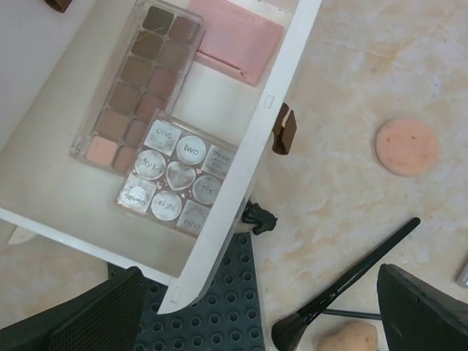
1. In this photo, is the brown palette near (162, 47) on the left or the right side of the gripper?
left
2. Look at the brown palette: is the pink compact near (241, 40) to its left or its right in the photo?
right
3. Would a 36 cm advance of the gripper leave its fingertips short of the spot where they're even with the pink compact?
no
